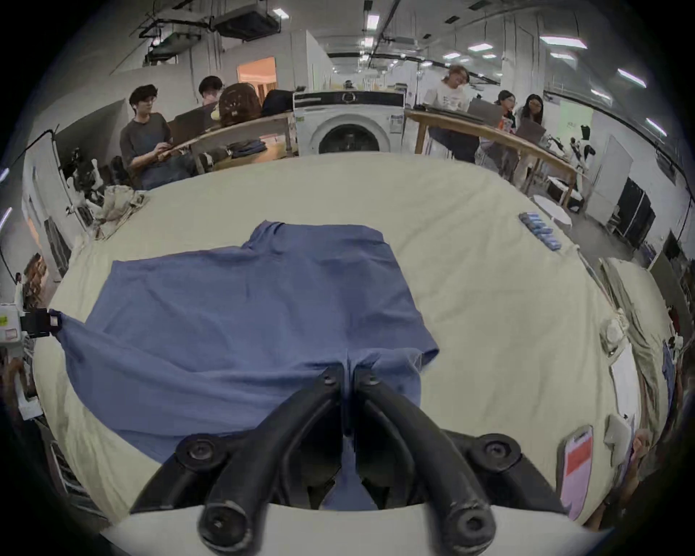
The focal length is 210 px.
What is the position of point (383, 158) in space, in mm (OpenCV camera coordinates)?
(125, -415, 629)

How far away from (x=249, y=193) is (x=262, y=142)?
1.509 meters

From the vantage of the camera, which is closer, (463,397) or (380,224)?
(463,397)

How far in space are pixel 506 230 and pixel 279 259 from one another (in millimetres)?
439

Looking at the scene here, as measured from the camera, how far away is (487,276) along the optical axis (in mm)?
259

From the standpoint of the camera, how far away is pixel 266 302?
0.227 meters

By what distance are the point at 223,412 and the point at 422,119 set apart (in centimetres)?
129.4

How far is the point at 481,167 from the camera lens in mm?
672

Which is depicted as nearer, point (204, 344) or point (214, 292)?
point (204, 344)

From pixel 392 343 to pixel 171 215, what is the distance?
660 millimetres

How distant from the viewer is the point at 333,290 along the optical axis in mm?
233

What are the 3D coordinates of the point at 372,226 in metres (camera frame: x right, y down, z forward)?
(0.042, -0.086, 0.335)

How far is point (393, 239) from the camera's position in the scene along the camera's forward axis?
31.1cm

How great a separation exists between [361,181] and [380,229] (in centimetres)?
21.5

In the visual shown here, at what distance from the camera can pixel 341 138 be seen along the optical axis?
3.216ft

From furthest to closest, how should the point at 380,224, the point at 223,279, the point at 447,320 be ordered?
1. the point at 380,224
2. the point at 223,279
3. the point at 447,320

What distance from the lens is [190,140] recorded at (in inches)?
32.53

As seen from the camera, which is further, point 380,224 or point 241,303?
point 380,224

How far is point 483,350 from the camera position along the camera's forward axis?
18.7 centimetres

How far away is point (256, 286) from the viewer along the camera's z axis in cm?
24.3

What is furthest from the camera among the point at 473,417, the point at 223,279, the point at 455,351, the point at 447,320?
the point at 223,279

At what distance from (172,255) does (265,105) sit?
1102 millimetres

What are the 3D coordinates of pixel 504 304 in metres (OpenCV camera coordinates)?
(0.213, 0.035, 0.226)
